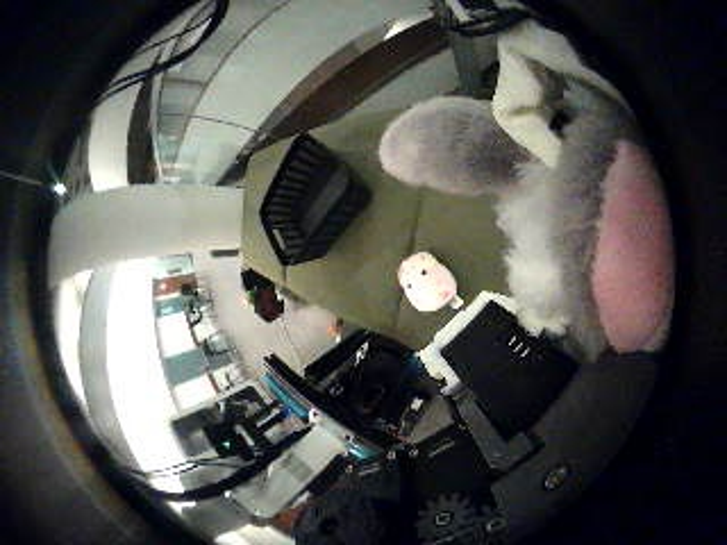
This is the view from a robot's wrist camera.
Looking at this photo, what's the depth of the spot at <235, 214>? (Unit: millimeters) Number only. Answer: 1116
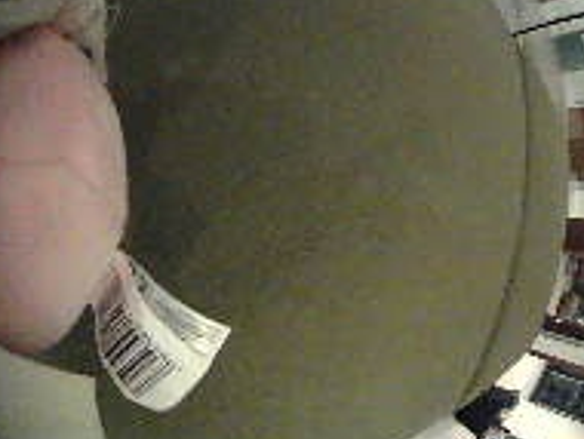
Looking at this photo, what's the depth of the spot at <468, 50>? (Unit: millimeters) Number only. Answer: 151
